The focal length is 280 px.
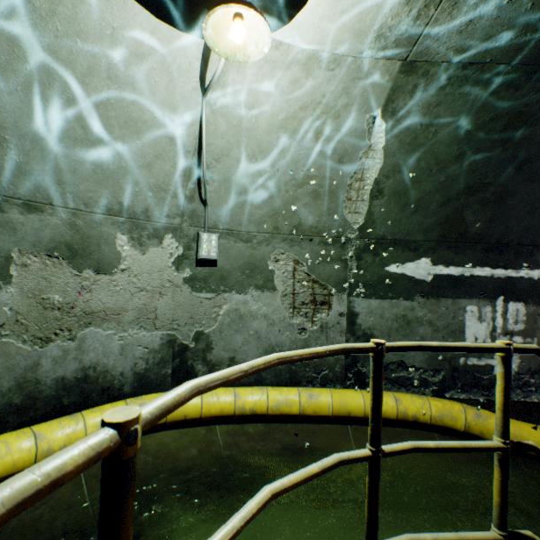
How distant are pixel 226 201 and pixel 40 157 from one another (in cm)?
213

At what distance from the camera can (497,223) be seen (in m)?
4.42

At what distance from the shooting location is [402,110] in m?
3.46

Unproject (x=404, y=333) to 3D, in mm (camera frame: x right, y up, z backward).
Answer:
(2201, -1038, -4600)

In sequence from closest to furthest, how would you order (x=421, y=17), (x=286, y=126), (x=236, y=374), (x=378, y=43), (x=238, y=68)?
(x=236, y=374) < (x=421, y=17) < (x=378, y=43) < (x=238, y=68) < (x=286, y=126)

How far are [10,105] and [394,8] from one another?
11.3ft

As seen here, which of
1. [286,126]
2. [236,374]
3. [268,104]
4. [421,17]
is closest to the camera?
[236,374]

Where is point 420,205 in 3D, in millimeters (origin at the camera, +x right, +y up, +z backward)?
(2306, 984, -4340)

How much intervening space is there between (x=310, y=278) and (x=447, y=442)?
3.26 m

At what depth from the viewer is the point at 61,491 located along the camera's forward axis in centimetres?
282

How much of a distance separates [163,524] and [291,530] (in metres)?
1.25

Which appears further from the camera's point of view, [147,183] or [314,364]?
[314,364]

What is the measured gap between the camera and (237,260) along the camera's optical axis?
4396 mm

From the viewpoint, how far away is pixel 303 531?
2.78 metres

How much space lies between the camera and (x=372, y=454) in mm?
1304

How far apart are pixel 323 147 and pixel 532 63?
2.16m

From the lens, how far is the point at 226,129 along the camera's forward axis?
3.56 metres

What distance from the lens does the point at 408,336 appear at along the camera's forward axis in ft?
15.1

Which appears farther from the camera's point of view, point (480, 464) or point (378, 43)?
point (480, 464)

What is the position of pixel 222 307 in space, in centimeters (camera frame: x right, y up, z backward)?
(-74, -59, -435)

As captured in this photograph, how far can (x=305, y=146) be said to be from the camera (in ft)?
12.6

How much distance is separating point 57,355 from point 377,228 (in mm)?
4681

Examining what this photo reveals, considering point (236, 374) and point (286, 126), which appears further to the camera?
point (286, 126)
